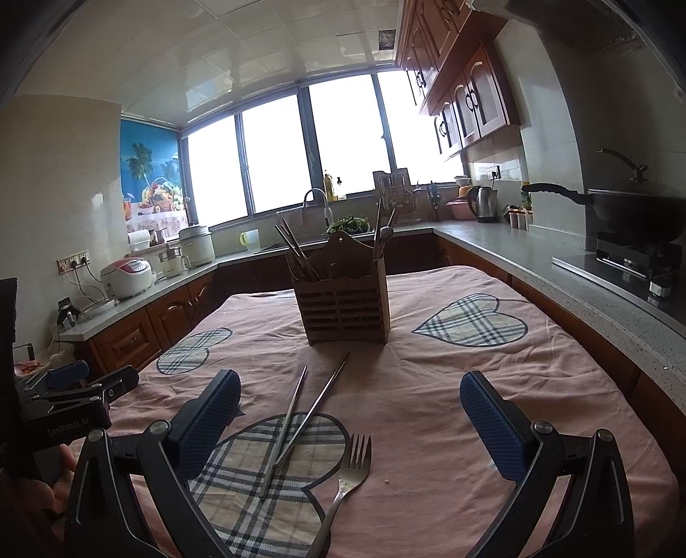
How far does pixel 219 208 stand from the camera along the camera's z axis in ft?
7.52

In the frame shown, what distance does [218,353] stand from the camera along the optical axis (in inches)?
18.49

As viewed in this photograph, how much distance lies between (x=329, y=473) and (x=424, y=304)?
411mm

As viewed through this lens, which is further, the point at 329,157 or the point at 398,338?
the point at 329,157

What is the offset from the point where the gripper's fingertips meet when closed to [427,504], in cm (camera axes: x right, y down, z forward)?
(6.2, 13.2, 2.6)

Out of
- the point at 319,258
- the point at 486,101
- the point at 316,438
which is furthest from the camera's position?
the point at 486,101

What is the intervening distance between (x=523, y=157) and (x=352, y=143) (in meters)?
1.44

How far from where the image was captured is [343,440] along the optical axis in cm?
24.5

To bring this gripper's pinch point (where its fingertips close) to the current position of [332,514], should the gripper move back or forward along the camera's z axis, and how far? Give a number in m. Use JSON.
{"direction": "forward", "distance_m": 0.031}

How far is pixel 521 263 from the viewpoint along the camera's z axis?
1.746 ft

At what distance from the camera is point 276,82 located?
1756 mm

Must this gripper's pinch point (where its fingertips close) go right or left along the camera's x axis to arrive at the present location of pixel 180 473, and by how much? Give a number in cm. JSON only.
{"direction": "left", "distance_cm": 5.2}

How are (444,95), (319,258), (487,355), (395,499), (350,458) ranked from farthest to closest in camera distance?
(444,95) > (319,258) > (487,355) > (350,458) > (395,499)

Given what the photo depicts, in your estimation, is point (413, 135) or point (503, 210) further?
point (413, 135)

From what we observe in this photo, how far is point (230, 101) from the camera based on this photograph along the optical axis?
187.3 centimetres

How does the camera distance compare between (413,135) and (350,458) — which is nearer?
(350,458)

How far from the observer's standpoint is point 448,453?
20.0 cm

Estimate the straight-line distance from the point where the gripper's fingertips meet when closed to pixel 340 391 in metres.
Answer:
0.21

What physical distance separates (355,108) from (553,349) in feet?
7.82

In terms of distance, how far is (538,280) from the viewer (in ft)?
1.42

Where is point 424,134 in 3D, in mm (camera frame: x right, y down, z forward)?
(662, -1398, 1933)

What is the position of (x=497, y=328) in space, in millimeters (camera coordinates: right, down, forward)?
(241, 55, 378)

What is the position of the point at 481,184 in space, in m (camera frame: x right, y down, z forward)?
(1.049, -0.871, 1.775)

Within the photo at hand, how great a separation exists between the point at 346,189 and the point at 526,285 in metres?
1.91

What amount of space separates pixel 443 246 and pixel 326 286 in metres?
1.02

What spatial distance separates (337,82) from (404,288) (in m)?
2.26

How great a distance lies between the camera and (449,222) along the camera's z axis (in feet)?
5.43
